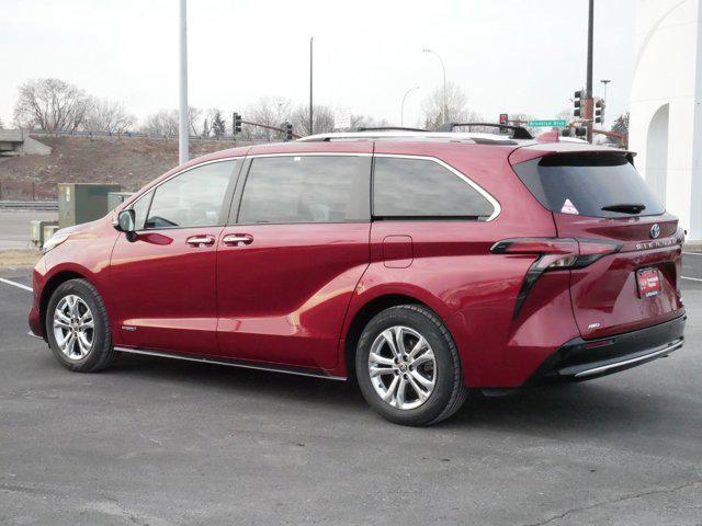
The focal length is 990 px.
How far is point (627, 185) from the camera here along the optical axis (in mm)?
6094

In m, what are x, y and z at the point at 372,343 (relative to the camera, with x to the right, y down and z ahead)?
(0.13, 0.49, 5.99)

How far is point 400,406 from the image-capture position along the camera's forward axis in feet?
19.3

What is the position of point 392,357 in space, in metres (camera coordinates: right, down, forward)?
(0.25, 0.57, 5.96)

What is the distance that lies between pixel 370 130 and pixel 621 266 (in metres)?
2.02

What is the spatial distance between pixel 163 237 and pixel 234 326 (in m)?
0.93

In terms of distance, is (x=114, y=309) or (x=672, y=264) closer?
(x=672, y=264)

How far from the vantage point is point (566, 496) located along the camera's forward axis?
4.57 meters

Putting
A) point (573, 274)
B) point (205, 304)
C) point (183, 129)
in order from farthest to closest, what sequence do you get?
point (183, 129)
point (205, 304)
point (573, 274)

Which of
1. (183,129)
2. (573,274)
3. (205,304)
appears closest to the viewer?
(573,274)

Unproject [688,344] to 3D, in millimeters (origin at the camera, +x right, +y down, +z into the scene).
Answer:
(3113, 754, 9117)

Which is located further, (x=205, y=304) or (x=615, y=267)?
(x=205, y=304)

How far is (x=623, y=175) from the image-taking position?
242 inches

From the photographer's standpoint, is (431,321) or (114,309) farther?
(114,309)

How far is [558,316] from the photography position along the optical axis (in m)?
5.45

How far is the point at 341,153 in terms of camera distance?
6.38m

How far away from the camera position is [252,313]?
6.55 metres

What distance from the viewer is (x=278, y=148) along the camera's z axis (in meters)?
6.72

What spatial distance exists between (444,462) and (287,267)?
1.79m

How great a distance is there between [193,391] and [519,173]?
111 inches

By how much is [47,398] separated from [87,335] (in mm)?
988

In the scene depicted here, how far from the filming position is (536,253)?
215 inches

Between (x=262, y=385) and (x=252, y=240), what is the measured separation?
48.2 inches
